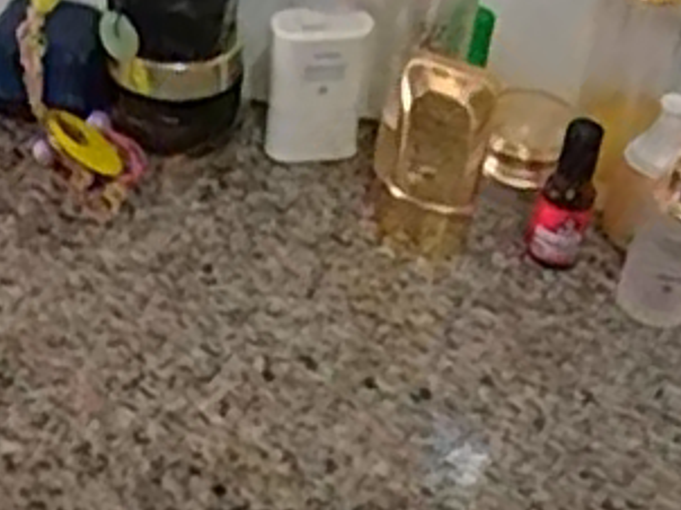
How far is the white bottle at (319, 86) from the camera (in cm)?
76.5
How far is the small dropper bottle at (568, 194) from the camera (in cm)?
71.7
